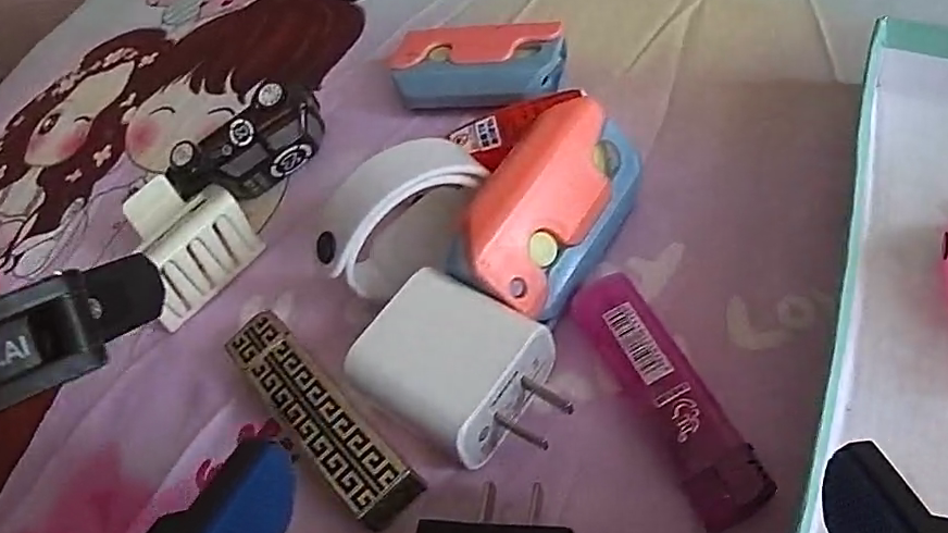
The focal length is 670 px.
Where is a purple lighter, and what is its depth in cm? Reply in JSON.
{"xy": [724, 478], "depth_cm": 15.1}
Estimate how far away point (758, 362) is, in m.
0.177
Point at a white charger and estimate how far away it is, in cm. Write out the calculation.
Position in the image: (459, 364)
Edges: (384, 308), (524, 409)
Span in the image = √((524 − 384)² + (409 − 308)²) = 173 px
Actual span ≈ 4.7 cm
Distance = focal length × actual span / span in the image = 670 × 4.7 / 173 = 18.2 cm
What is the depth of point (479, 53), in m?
0.255
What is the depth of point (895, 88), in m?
0.222
